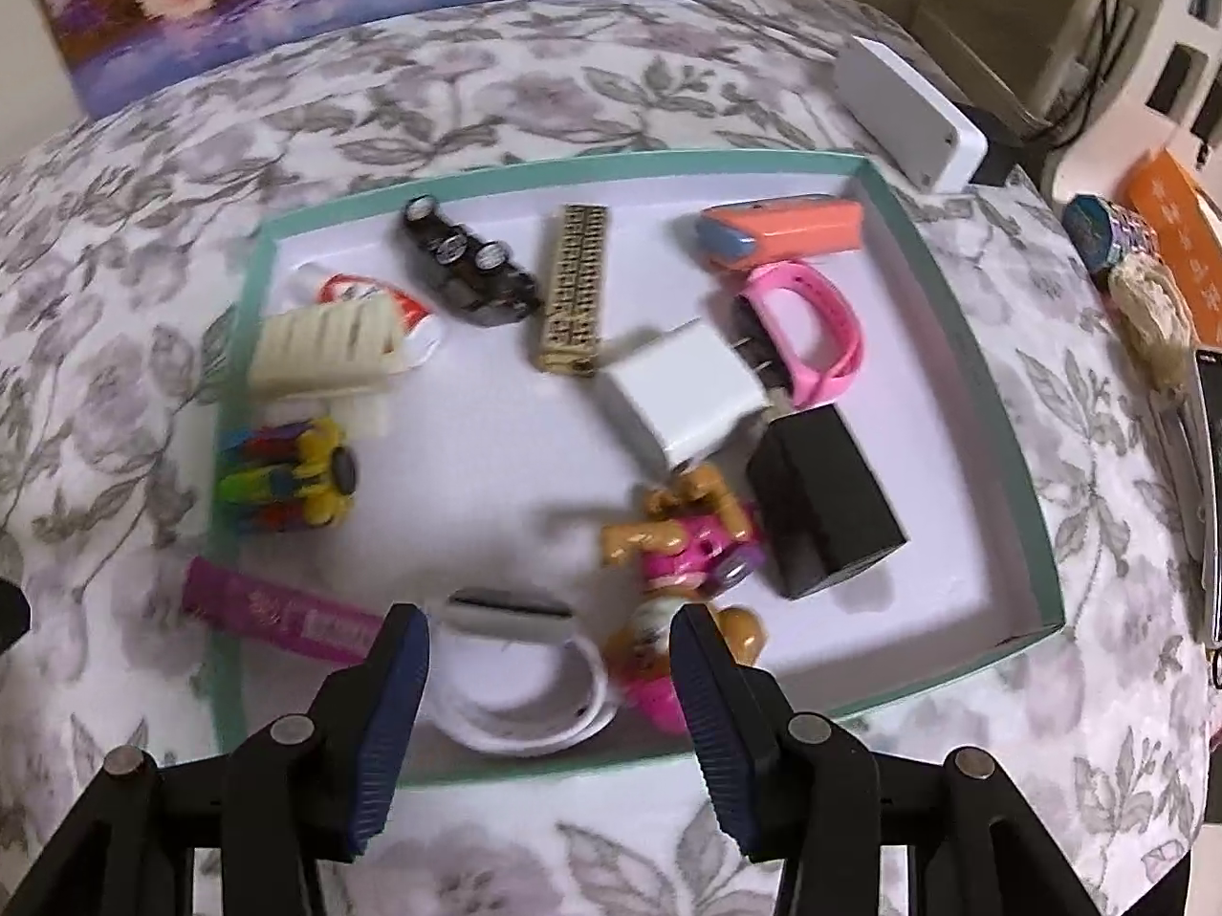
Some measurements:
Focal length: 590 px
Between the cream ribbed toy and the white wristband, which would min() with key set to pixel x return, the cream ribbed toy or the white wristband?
The cream ribbed toy
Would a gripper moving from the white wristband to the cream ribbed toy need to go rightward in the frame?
No
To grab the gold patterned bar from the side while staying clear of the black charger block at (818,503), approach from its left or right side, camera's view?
Left
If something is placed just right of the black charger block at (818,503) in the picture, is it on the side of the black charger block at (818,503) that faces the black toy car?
No
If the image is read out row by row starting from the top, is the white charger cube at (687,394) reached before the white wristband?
Yes
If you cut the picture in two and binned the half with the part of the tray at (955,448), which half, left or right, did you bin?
Right
